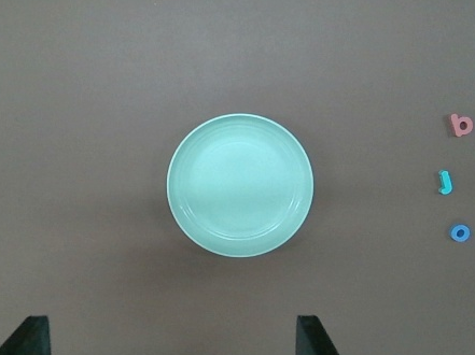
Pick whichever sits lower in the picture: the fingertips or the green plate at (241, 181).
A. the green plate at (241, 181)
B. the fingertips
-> B.
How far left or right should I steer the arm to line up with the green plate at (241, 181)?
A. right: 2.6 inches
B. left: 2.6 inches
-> A.
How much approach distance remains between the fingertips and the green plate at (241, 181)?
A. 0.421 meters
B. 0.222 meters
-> A.
